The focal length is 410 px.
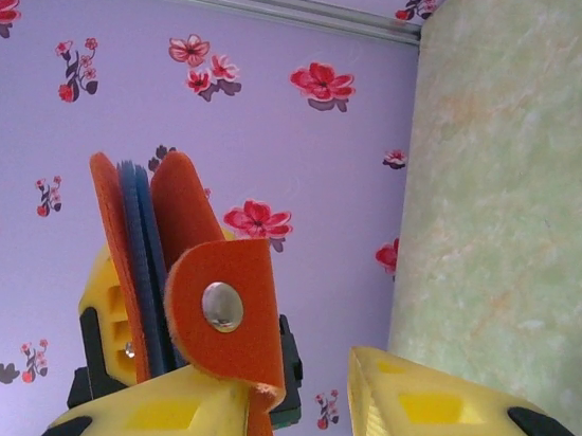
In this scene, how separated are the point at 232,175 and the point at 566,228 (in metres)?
0.51

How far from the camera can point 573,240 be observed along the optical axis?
0.32 meters

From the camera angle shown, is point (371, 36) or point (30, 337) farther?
point (371, 36)

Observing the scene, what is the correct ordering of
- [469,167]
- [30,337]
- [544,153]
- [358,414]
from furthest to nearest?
[30,337] → [469,167] → [544,153] → [358,414]

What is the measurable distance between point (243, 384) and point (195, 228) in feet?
0.13

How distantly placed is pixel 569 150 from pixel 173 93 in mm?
596

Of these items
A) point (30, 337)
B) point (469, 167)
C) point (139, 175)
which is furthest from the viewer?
point (30, 337)

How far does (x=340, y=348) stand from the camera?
72.9 centimetres

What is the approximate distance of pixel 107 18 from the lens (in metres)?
0.70

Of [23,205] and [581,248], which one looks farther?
[23,205]

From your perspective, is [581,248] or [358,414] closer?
[358,414]

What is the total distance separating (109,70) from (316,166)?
15.54 inches

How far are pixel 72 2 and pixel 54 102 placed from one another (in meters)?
0.18

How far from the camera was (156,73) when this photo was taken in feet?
2.32

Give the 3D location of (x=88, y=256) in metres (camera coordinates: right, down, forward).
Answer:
(-0.337, 0.064, 0.683)

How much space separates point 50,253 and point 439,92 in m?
0.66

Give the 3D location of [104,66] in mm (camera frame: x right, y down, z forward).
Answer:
(-320, -260, 695)

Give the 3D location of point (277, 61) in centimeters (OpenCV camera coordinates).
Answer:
(-2.4, -28.1, 73.3)

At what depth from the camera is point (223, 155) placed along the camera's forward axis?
71.8 centimetres

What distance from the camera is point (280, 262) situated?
2.375 ft

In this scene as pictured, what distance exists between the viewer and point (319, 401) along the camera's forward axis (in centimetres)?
72.2

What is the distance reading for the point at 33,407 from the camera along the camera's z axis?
0.67 m

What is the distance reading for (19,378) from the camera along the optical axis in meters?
0.67
